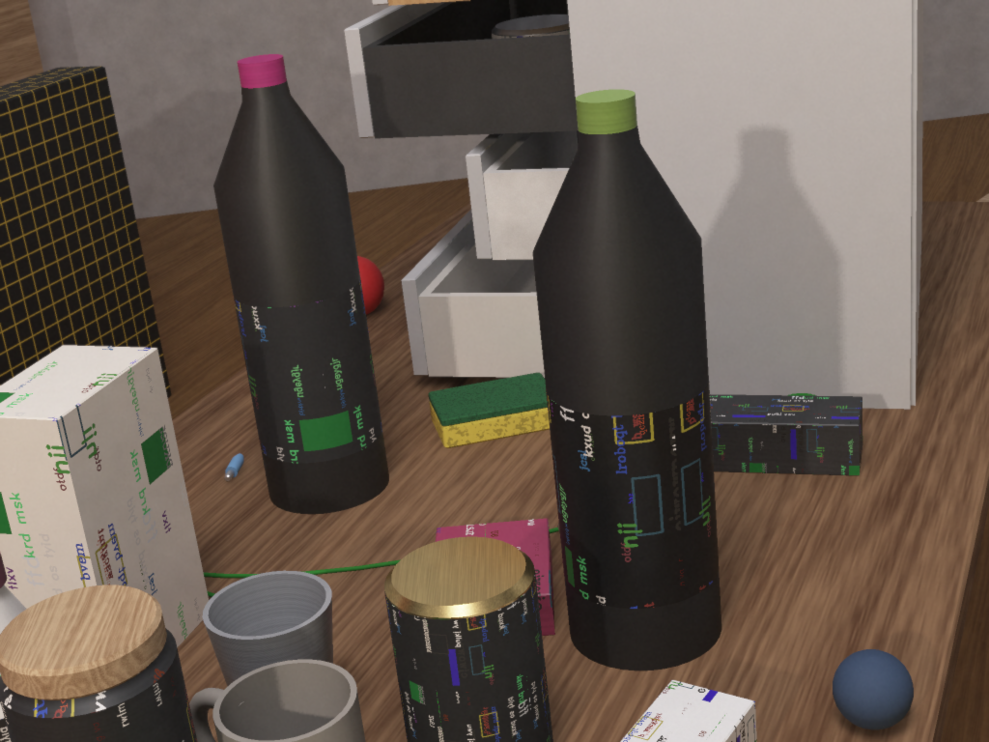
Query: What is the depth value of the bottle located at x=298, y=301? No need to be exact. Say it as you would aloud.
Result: Nine hundred sixty-eight millimetres.
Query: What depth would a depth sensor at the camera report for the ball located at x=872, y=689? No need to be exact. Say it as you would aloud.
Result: Seven hundred nineteen millimetres.
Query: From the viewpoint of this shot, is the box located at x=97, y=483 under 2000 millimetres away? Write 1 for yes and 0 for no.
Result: 1
